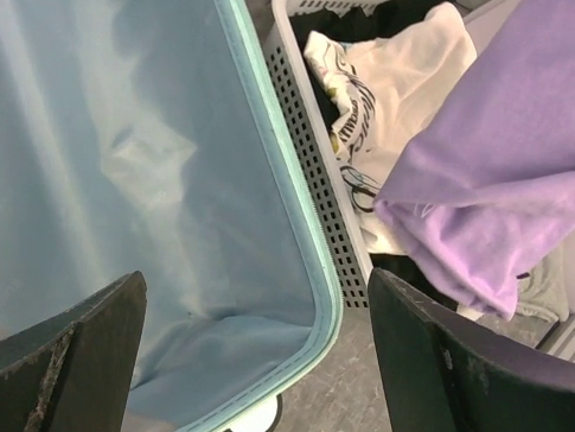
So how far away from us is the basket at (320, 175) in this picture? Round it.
41 cm, roughly.

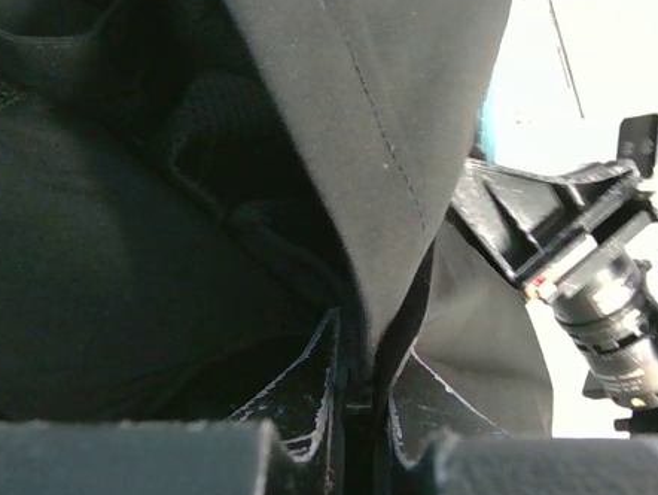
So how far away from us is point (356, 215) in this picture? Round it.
10 cm, roughly.

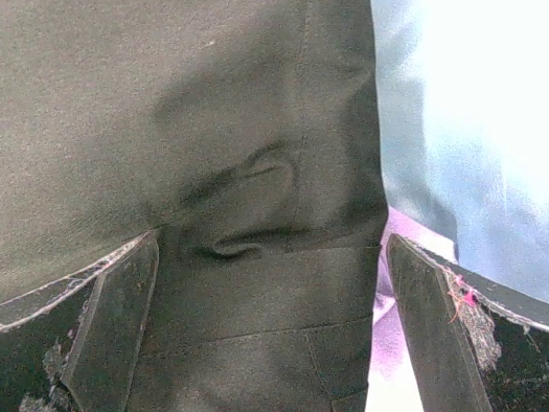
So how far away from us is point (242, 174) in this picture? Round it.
16 cm, roughly.

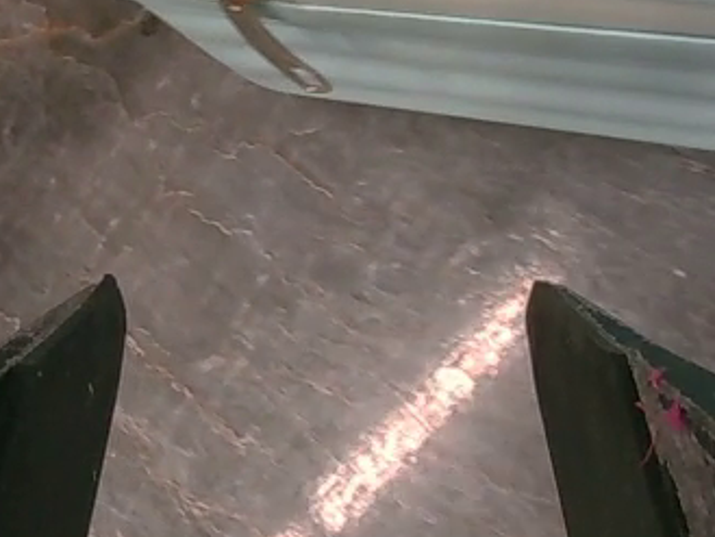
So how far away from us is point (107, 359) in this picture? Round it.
14 cm, roughly.

